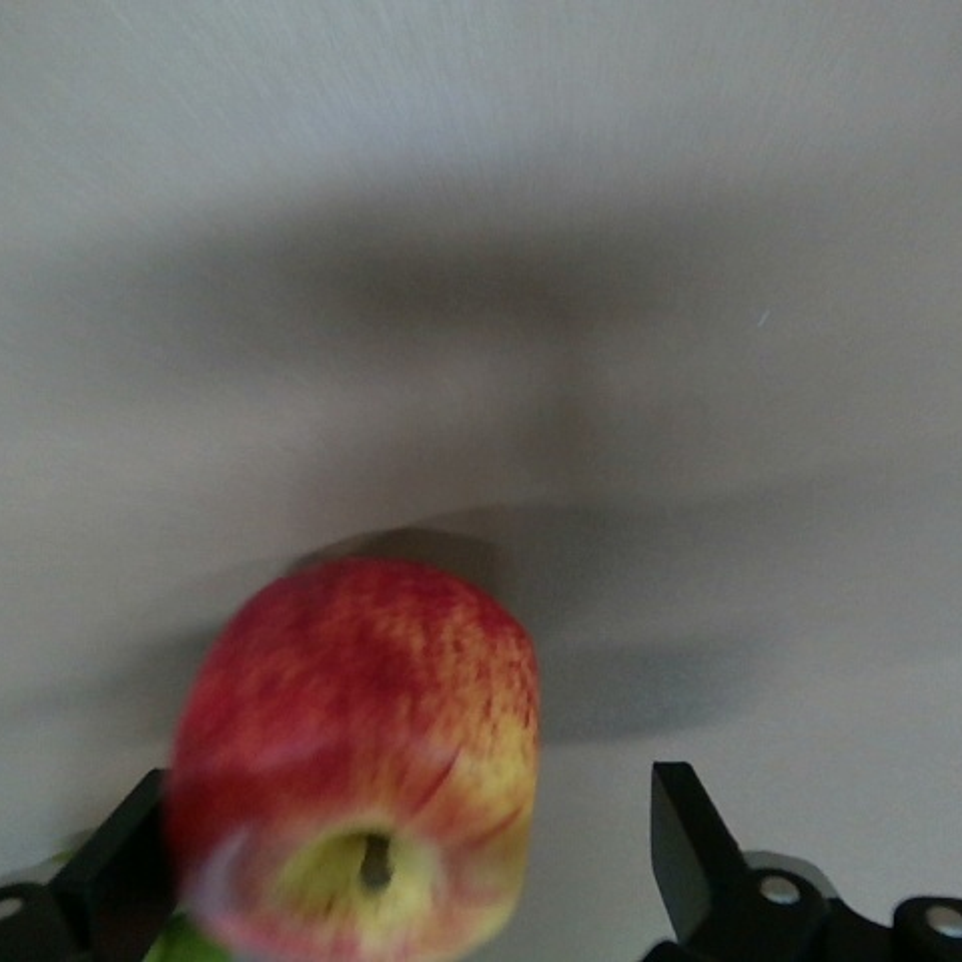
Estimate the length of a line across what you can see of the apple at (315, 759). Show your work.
True size: about 6.2 cm
Edge pixels: (173, 759), (538, 759)
Apparent size = 538 - 173 = 365 px
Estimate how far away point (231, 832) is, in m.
0.119
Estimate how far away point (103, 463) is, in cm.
15.9
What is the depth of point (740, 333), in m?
0.151
